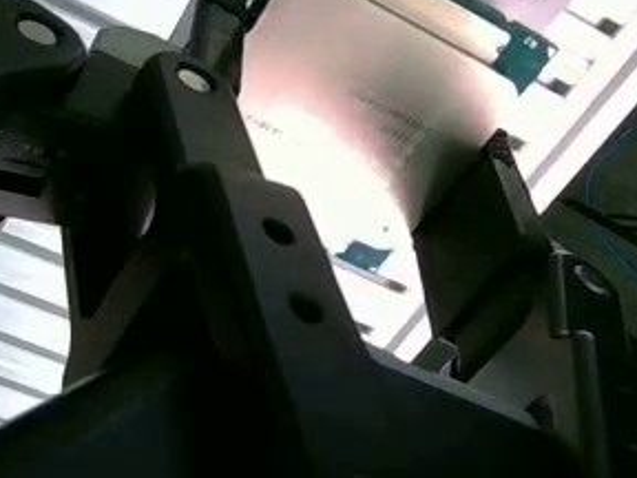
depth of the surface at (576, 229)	154.5 cm
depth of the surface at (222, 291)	8.4 cm
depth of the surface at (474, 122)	15.4 cm
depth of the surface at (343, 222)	15.5 cm
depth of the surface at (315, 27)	14.8 cm
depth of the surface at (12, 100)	10.0 cm
